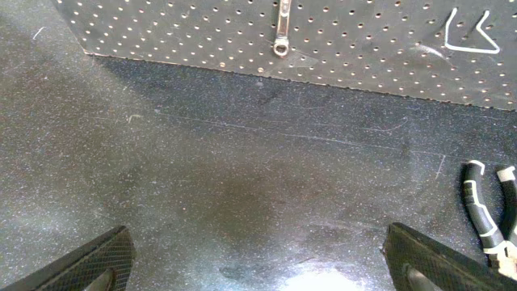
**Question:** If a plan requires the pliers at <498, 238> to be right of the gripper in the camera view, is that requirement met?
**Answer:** yes

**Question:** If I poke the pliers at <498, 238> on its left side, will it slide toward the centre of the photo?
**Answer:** no

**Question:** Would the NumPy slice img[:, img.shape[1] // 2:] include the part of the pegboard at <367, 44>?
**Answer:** yes

